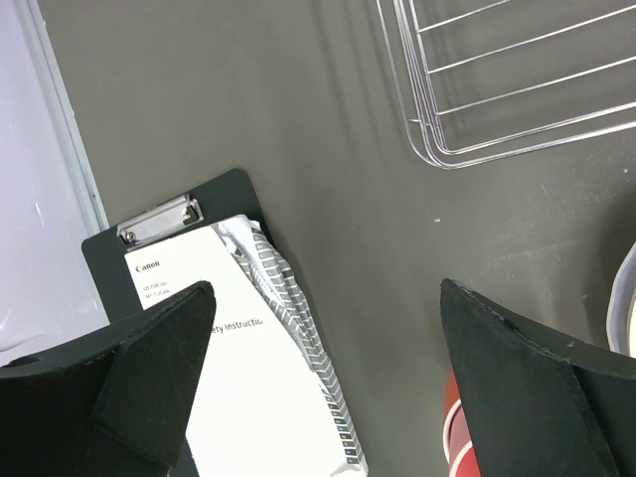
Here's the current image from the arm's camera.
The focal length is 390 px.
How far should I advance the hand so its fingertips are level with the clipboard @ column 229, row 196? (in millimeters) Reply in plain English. The clipboard @ column 229, row 196 lies ahead of the gripper tips, along the gripper axis, by 177 millimetres.
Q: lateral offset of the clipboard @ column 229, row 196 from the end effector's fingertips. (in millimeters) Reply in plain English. The side-to-side move that centers the gripper on the clipboard @ column 229, row 196 is 89 millimetres left.
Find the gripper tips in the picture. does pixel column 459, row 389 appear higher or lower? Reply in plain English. Pixel column 459, row 389 is lower in the picture.
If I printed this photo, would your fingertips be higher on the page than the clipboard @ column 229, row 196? No.
